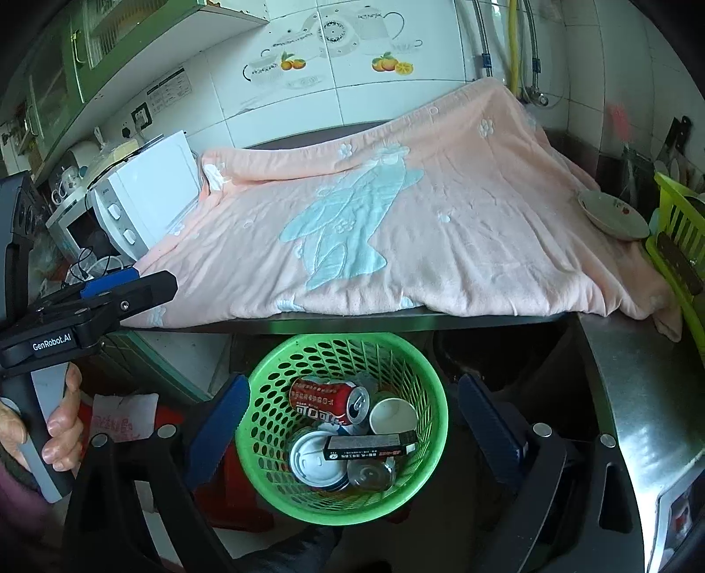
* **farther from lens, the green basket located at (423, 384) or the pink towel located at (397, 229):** the pink towel
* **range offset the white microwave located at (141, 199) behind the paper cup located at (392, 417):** 0.09 m
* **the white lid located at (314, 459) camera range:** 0.35 m
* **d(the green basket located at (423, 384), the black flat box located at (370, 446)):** 0.11 m
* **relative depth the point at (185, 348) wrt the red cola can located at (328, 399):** 0.28 m
